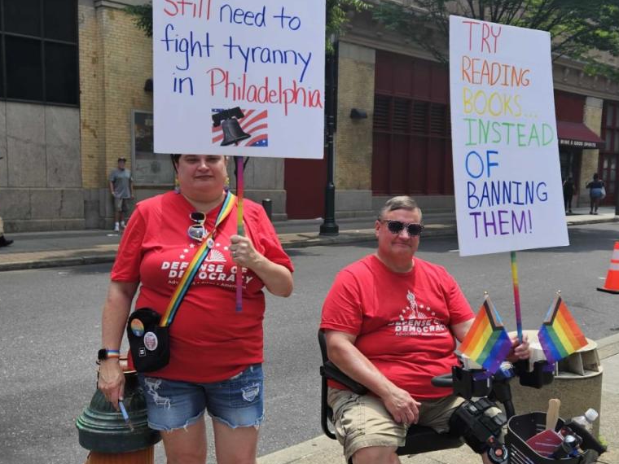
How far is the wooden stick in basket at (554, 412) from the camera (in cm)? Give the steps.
Endpoints: (554, 398), (551, 431)
True size ≈ 12.5 cm
Size in pixels = √((554 − 551)² + (431 − 398)²) = 33 px
Focal length ≈ 700 px
Distance from the camera = focal length × true size ÷ size in pixels = 700 × 12.5 ÷ 33 = 265.2 cm
